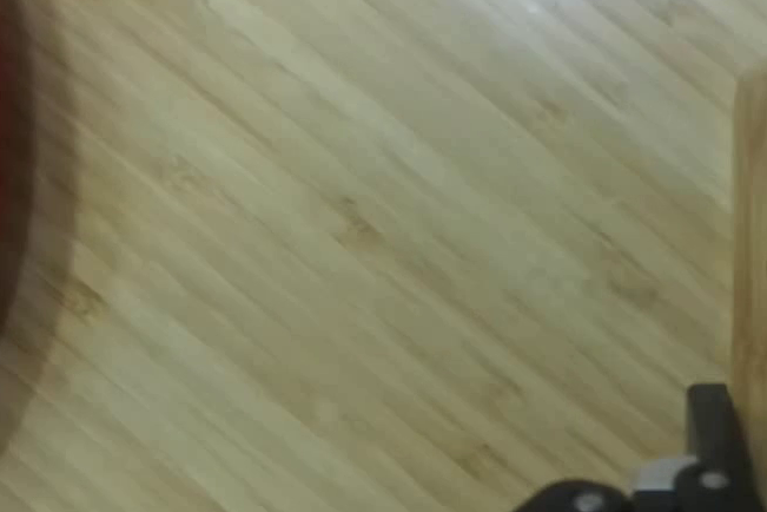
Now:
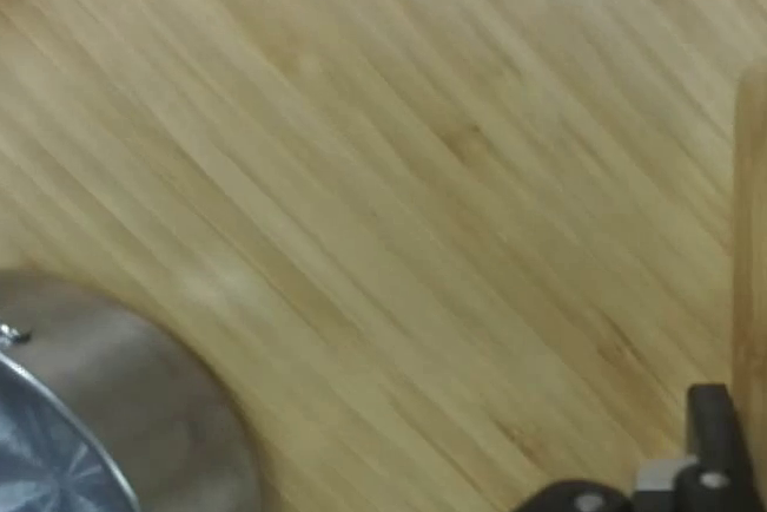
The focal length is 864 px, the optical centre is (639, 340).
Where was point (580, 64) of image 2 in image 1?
[573, 370]
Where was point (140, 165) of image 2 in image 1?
out of view
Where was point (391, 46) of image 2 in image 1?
[395, 379]
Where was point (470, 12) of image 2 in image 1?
[464, 338]
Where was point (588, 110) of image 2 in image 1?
[587, 411]
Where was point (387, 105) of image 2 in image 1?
[397, 433]
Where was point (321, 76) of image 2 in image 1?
[334, 415]
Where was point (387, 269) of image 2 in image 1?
out of view
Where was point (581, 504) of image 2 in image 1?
on the gripper
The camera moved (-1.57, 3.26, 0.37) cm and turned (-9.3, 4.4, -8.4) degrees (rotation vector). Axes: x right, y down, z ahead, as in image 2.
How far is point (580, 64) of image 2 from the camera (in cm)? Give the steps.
In image 1: (573, 370)
Lens distortion: small
With the camera's turn undone = (573, 370) rotated by (9.3, -4.4, 8.4) degrees = (512, 214)
Shift in y = 214 - 64 = 150 px
Pixels from centre = 214 - 340 = -126 px
Depth = (focal length × move down - pixels from centre × move ahead) / shift = (864 × 3.26 - (-126) × 0.37) / 150 = (2816.64 - (-46.62)) / 150 = 2863.26 / 150 = 19.1 cm
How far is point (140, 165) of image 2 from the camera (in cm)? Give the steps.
In image 1: out of view, so can't triangulate
Estimated depth ≈ 19.9 cm
